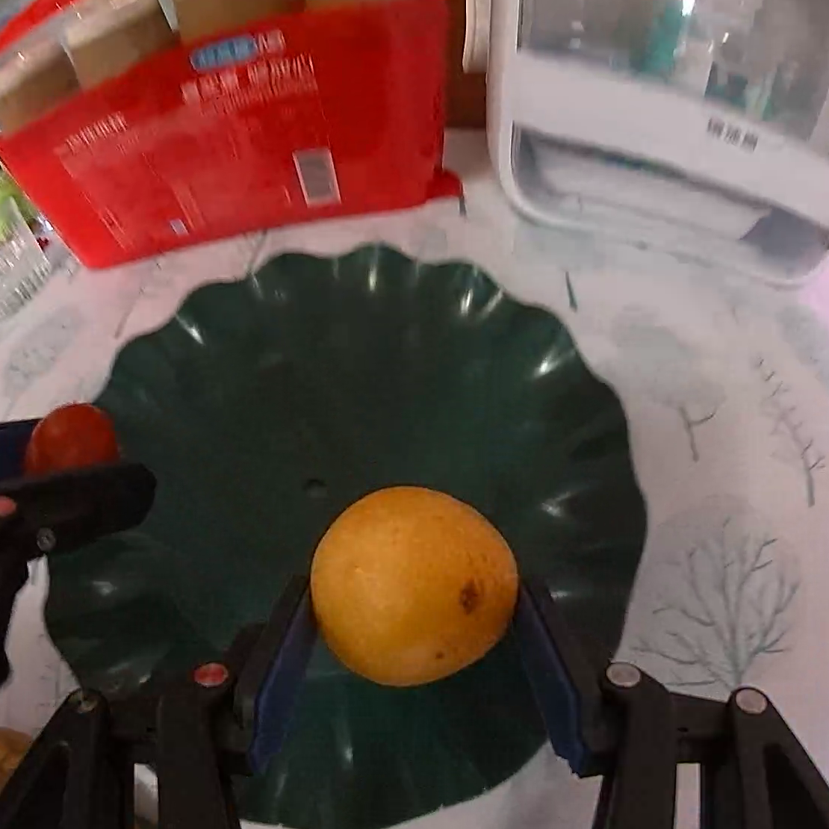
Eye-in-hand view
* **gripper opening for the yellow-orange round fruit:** 5.0 centimetres
